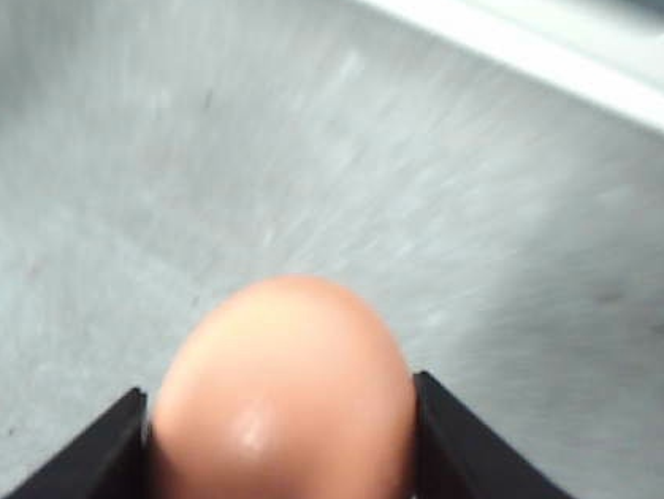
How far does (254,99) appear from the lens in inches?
12.71

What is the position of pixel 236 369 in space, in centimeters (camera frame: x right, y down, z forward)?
(-1.3, 1.7, 9.9)

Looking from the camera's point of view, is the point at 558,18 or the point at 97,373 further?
the point at 97,373

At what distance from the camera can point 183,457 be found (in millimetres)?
97

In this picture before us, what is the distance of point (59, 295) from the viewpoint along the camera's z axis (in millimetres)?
307

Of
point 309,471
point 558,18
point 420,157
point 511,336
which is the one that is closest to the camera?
point 309,471

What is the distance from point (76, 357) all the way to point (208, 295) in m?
0.06

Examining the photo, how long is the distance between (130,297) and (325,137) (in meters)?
0.11

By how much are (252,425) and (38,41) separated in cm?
30.9

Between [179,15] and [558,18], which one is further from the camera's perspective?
[179,15]

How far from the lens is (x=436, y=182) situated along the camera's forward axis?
0.30 meters

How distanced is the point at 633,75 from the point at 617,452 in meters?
0.14

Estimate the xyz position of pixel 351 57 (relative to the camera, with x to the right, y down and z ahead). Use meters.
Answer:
(0.009, -0.087, 0.323)

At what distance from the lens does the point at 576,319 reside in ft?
0.94

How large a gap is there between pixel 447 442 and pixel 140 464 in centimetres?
4.4

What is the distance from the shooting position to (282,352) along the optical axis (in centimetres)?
9.9

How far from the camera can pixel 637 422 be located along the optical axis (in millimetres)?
273

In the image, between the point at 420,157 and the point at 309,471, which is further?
the point at 420,157

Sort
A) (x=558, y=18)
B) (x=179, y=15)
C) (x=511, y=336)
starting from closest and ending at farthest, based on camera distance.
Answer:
1. (x=558, y=18)
2. (x=511, y=336)
3. (x=179, y=15)

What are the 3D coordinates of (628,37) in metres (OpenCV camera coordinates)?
(0.100, -0.073, 0.252)

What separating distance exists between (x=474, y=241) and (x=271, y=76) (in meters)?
0.12

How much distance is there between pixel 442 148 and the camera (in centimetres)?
30.8

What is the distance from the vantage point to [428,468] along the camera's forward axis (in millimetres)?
102
